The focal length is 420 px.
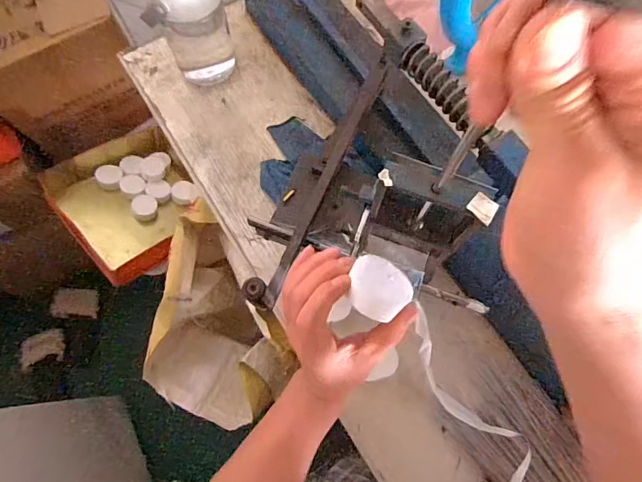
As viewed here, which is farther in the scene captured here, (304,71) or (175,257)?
(304,71)

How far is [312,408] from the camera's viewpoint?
1.204 feet

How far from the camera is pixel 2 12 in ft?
2.31

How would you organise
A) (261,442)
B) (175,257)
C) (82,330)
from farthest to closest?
(82,330) > (175,257) > (261,442)

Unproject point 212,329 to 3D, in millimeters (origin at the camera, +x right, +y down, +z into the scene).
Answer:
(-162, 131, 628)

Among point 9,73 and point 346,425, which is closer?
point 346,425

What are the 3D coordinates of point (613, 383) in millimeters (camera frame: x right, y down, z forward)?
(120, 59, 174)

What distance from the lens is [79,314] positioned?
1.19m

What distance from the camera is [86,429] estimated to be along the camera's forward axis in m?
0.81

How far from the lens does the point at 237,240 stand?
51.4cm

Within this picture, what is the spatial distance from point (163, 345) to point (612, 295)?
0.56 metres

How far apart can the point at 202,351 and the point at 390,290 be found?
15.43 inches

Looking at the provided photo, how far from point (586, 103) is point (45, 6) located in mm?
882

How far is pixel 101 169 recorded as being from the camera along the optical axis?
0.86 meters

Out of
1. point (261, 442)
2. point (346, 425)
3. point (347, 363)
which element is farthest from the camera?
point (346, 425)

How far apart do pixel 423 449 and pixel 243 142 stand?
0.42 meters

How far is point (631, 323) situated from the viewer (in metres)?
0.15

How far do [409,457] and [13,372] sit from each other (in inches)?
44.67

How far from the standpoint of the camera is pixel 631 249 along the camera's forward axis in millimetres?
140

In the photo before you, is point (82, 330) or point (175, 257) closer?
point (175, 257)

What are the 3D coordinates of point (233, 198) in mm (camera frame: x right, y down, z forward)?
(-111, -54, 533)

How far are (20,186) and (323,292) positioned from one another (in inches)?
34.75

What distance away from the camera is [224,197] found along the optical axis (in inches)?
20.94
